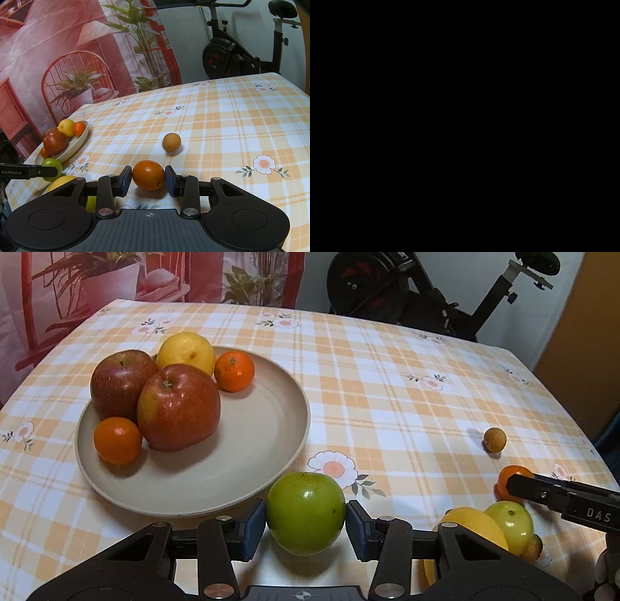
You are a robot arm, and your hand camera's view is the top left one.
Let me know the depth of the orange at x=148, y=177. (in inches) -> 5.3 in
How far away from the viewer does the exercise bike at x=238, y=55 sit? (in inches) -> 35.2 in
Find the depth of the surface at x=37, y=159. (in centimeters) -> 32.7 cm
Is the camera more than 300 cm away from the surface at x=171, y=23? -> no
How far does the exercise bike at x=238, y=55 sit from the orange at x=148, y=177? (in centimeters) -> 127.8 cm
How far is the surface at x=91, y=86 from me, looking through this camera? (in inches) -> 29.8 in
